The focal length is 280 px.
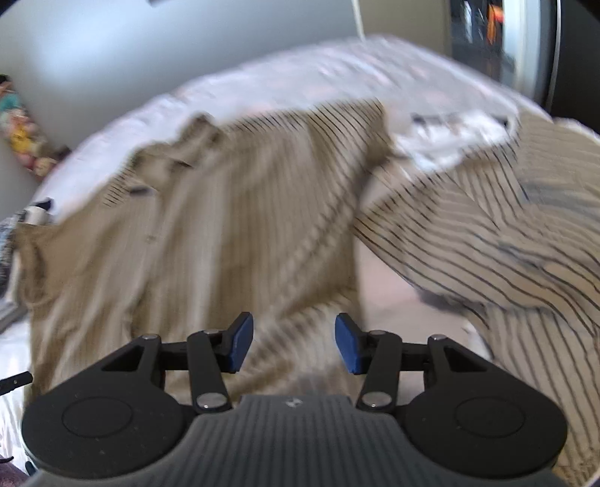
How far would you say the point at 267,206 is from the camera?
38.1cm

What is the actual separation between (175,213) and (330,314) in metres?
0.310

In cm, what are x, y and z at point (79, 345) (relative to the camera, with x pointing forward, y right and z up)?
(32.7, -33.5, -13.5)

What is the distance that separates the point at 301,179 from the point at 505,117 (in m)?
0.441

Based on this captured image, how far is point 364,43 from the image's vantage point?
0.784 meters

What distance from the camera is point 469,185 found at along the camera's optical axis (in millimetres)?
256

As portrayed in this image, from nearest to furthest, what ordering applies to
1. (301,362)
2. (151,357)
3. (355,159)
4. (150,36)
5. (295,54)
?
1. (151,357)
2. (301,362)
3. (355,159)
4. (295,54)
5. (150,36)

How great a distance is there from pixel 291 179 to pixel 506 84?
2.657 meters

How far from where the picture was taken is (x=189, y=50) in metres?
1.256

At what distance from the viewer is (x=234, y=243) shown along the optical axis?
0.355 metres

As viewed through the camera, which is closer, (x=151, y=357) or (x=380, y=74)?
(x=151, y=357)

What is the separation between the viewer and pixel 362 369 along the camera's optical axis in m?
0.091

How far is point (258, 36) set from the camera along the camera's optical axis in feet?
4.193

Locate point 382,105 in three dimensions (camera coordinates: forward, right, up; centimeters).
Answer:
(46.5, 16.4, 29.2)

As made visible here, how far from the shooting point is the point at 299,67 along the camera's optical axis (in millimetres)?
713

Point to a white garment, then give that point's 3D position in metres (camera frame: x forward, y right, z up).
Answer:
(454,138), at (0.335, 0.228, 0.174)

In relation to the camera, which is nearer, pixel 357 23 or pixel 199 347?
pixel 199 347

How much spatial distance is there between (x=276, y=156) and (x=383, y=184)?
18.7 centimetres
